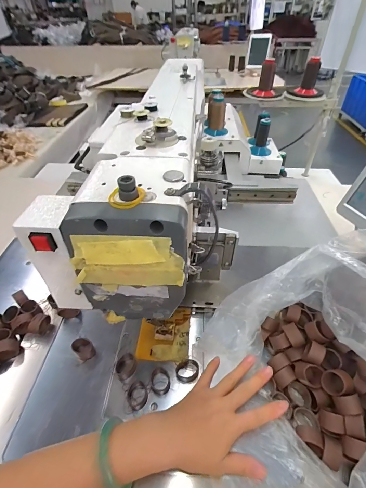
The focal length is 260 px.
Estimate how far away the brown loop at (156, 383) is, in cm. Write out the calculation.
Endpoints: (160, 366), (160, 396)
Real size: about 4.1 cm
Size in pixels = 396 - 366 = 30 px
Distance = focal length * real size / size in pixels = 260 * 4.1 / 30 = 35.5 cm
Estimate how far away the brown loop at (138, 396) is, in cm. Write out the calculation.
Endpoints: (137, 380), (137, 411)
Real size: about 4.1 cm
Size in pixels = 411 - 380 = 31 px
Distance = focal length * real size / size in pixels = 260 * 4.1 / 31 = 34.4 cm
